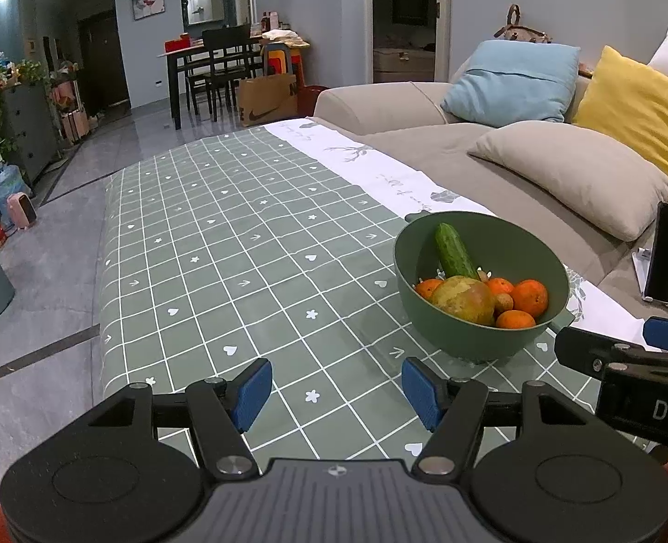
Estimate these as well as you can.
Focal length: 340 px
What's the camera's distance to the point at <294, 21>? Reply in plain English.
From the viewpoint of this photo, the point at <294, 21> is 258.9 centimetres away.
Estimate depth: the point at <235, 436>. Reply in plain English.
Seen from the camera, the point at <235, 436> lies at a depth of 7.0 centimetres.
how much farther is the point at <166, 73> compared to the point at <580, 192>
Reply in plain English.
In this image, the point at <166, 73> is behind the point at <580, 192> by roughly 325.4 centimetres.
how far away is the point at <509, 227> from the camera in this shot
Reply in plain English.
From the lens, the point at <509, 227> is about 38.6 centimetres away.
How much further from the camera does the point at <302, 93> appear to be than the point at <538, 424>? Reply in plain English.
The extra depth of the point at <302, 93> over the point at <538, 424> is 238.2 centimetres.
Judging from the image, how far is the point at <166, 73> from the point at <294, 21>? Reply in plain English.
Straight-line distance, the point at <166, 73> to the point at <294, 21>: 229.8 centimetres.
